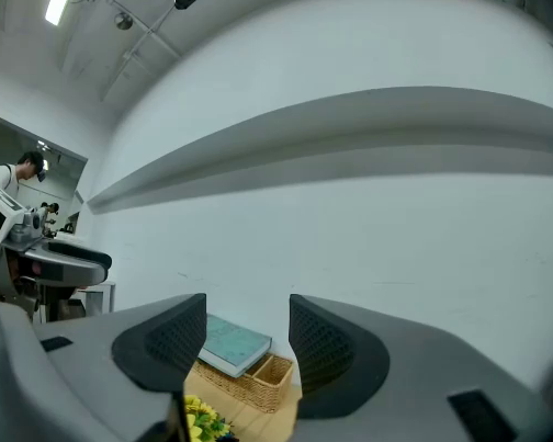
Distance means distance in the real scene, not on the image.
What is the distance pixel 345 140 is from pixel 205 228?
0.59 m

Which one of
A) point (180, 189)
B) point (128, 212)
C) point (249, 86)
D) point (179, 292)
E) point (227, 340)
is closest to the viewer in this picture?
point (227, 340)

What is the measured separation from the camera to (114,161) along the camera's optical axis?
108.0 cm

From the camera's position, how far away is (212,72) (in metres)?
0.66

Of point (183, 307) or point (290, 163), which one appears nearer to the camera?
point (183, 307)

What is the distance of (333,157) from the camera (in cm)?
48.9

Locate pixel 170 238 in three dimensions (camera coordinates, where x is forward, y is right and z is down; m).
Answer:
(0.689, -0.498, 0.089)

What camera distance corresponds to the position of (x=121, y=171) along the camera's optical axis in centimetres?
86.6

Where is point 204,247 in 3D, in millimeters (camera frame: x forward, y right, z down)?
(595, -273, 104)

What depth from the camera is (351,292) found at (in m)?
0.39

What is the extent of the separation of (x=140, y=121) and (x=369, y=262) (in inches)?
70.58

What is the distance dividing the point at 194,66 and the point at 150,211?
1.11 metres

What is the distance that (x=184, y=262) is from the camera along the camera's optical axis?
0.62 m

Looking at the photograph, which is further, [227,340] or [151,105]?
[151,105]

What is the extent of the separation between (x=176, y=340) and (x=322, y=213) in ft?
1.46

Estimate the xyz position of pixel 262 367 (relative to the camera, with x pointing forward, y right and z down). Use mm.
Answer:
(340, -21, 366)

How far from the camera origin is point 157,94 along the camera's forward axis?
1.04m

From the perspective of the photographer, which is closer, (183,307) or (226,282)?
(183,307)

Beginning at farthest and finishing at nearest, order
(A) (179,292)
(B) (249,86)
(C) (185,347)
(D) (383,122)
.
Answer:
1. (A) (179,292)
2. (B) (249,86)
3. (D) (383,122)
4. (C) (185,347)

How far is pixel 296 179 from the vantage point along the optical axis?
1.701ft

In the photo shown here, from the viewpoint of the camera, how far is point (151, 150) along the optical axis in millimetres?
683

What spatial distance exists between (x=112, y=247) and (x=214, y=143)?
135.0 cm

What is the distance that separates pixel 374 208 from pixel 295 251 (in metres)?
0.24
